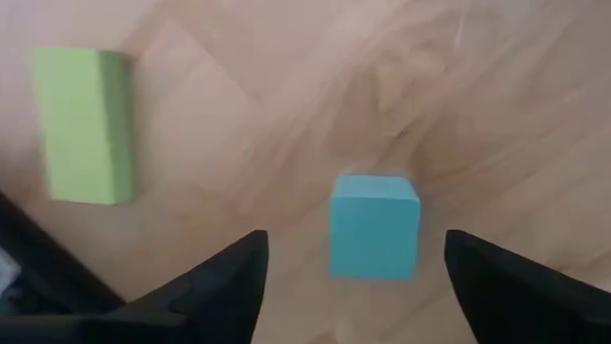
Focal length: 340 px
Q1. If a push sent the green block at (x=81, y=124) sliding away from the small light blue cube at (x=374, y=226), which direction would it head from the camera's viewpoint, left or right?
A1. Left.

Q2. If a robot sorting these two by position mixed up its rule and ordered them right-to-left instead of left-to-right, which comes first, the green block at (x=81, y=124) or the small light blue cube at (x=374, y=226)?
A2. The small light blue cube.

